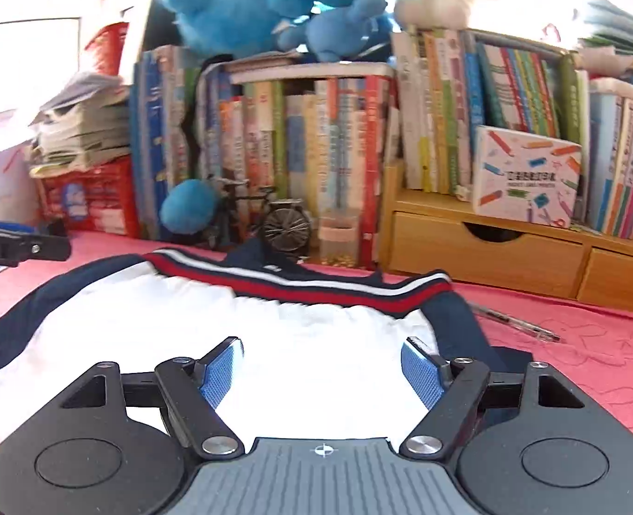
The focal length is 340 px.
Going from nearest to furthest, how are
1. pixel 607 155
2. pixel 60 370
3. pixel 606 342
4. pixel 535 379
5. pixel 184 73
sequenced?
pixel 535 379, pixel 60 370, pixel 606 342, pixel 607 155, pixel 184 73

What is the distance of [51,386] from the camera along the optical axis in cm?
18.0

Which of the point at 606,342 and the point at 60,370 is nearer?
the point at 60,370

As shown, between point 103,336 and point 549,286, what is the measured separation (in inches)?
17.20

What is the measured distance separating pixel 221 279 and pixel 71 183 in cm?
39.3

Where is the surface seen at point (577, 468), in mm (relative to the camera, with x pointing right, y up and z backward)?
(45, -36, -39)

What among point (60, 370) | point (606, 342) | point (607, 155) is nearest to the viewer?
point (60, 370)

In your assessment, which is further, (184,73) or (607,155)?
(184,73)

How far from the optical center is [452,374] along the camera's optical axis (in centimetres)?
9.0

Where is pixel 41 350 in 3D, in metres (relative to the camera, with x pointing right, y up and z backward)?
(-0.224, -0.074, -0.208)

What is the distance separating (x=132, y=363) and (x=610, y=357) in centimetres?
37.9

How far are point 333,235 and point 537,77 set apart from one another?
1.024 ft

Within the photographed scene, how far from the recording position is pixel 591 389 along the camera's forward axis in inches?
7.25

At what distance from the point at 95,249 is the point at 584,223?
640 mm

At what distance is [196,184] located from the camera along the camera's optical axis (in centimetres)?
43.0

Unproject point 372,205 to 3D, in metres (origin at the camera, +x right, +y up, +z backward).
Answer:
(0.062, 0.057, -0.377)

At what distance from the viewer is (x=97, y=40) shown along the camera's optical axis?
371mm

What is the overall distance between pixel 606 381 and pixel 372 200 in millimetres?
297

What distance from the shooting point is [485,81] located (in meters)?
0.33

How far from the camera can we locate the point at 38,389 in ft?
0.57

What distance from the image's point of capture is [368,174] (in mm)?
370

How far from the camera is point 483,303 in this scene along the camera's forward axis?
288 mm

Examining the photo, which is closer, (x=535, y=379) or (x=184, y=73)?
(x=535, y=379)
